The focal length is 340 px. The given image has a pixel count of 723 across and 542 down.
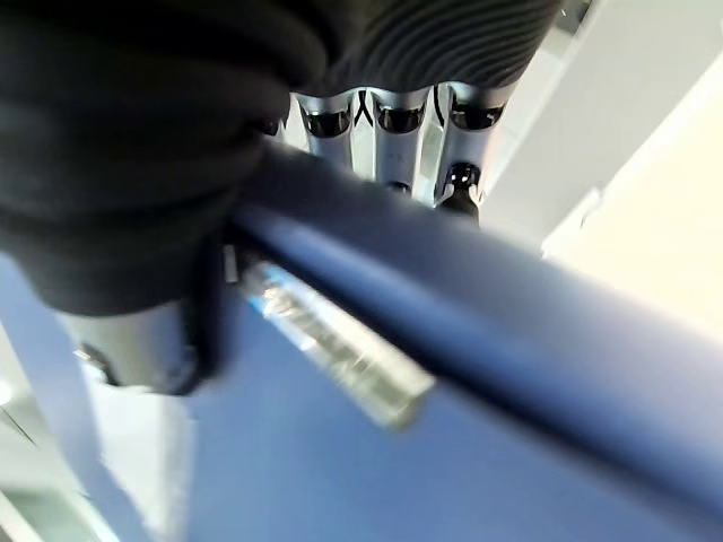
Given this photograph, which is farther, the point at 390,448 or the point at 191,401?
the point at 191,401

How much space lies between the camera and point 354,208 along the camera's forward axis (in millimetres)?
69

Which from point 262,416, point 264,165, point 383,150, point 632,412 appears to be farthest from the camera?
point 383,150

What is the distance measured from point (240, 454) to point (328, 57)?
10.9 centimetres

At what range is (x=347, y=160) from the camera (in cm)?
13.6

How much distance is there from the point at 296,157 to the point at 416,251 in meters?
0.035

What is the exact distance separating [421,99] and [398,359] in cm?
10.7

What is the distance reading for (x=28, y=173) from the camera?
0.163 ft

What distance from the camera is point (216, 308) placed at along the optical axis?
7.7 centimetres

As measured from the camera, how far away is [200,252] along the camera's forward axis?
0.069 meters

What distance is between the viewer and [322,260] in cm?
6.3

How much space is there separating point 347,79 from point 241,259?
0.045m

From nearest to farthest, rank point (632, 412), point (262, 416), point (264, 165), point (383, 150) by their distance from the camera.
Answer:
point (632, 412) < point (264, 165) < point (262, 416) < point (383, 150)

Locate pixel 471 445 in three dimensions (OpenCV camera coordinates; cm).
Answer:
(2.3, 3.0, 6.4)

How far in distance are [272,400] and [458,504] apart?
51 mm

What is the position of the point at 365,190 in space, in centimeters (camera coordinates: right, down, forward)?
(0.3, -2.0, 7.3)

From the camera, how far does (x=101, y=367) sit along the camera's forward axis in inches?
3.21

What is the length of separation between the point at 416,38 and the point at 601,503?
88 mm

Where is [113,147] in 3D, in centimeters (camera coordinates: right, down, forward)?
(-3.3, -1.9, 4.7)

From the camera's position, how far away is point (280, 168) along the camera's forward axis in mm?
72

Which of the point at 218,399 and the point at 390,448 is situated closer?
the point at 390,448

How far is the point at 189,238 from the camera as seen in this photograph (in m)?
0.064
